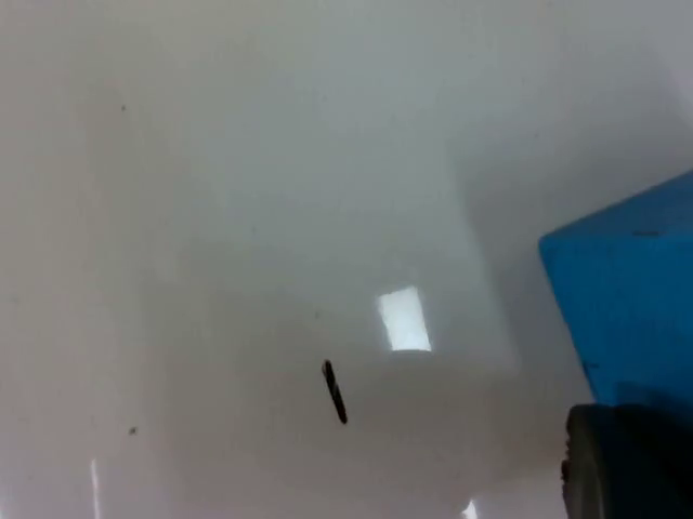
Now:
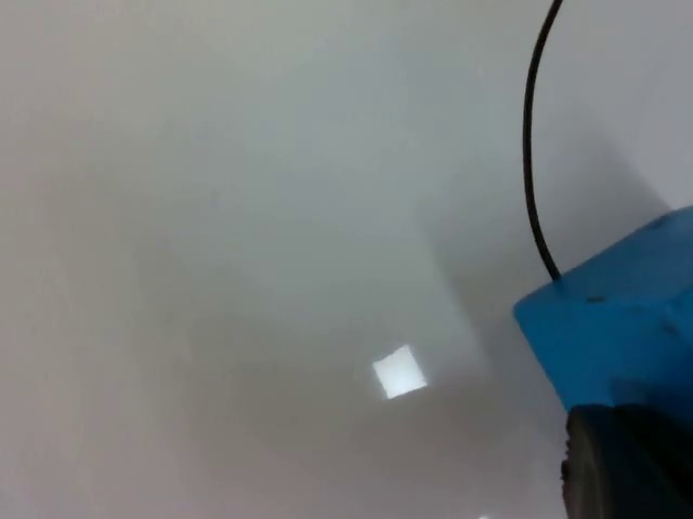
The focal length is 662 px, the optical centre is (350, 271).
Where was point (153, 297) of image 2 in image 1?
[415, 58]
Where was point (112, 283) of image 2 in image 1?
[379, 35]
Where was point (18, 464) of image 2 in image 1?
[274, 198]
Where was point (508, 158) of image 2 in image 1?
out of view
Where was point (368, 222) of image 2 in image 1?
[627, 24]
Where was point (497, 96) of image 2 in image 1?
out of view
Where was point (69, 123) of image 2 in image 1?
out of view
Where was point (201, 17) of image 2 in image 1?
out of view
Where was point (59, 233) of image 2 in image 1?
out of view
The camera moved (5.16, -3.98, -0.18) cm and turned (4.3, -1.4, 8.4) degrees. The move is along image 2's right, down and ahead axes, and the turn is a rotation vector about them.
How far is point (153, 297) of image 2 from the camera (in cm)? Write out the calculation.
In image 1: (415, 58)
Lens distortion: small
Corrected for the turn = (415, 58) rotated by (-4.3, 1.4, -8.4) degrees = (402, 103)
Disparity in x = 402 - 153 = 249 px
Pixels from centre = 402 - 350 = 52 px
Depth = (focal length * move right - pixels from centre * move ahead) / disparity = (662 * 5.16 - 52 * (-0.18)) / 249 = (3415.92 - (-9.36)) / 249 = 3425.28 / 249 = 13.8 cm
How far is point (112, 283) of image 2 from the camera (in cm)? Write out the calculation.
In image 1: (379, 35)
Lens distortion: small
Corrected for the turn = (379, 35) rotated by (-4.3, 1.4, -8.4) degrees = (364, 87)
Disparity in x = 364 - 112 = 252 px
Pixels from centre = 364 - 350 = 14 px
Depth = (focal length * move right - pixels from centre * move ahead) / disparity = (662 * 5.16 - 14 * (-0.18)) / 252 = (3415.92 - (-2.52)) / 252 = 3418.44 / 252 = 13.6 cm
